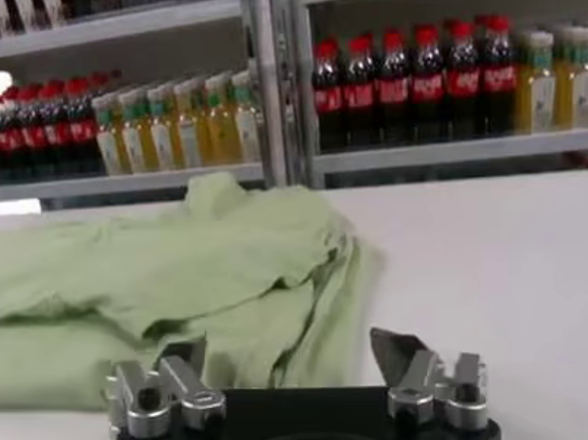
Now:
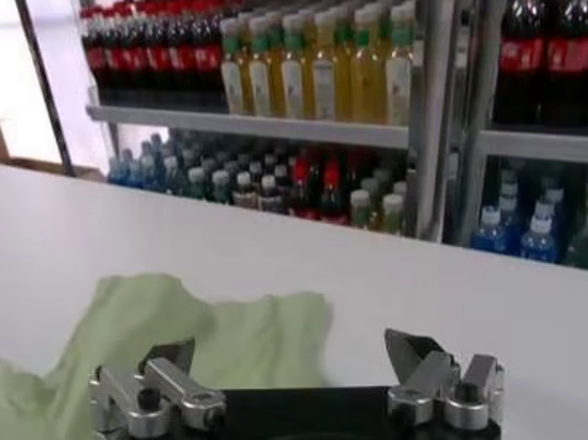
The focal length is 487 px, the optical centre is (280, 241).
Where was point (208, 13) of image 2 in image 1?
[79, 94]
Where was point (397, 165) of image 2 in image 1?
hidden
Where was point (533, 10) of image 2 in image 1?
[329, 69]
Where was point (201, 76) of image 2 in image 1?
[77, 147]
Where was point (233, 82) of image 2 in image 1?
[109, 148]
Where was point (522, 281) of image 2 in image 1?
[347, 195]
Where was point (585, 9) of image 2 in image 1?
[361, 66]
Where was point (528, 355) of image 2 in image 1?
[354, 217]
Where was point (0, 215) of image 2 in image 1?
out of view
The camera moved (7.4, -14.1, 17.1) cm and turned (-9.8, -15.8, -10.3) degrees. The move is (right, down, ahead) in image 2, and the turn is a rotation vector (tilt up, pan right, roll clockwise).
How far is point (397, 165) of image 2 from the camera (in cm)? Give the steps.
Same point in image 1: hidden, so can't triangulate
Depth by eye: about 110.0 cm
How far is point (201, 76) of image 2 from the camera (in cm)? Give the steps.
Same point in image 1: (77, 147)
Lens distortion: small
Corrected for the turn = (77, 147) rotated by (9.8, 15.8, 10.3) degrees = (241, 43)
Disparity in x = 241 - 201 = 40 px
Pixels from centre = 241 - 280 = -39 px
Depth = (focal length * move right - pixels from centre * move ahead) / disparity = (487 * 7.4 - (-39) * 17.1) / 40 = (3603.8 - (-666.9)) / 40 = 4270.7 / 40 = 106.8 cm
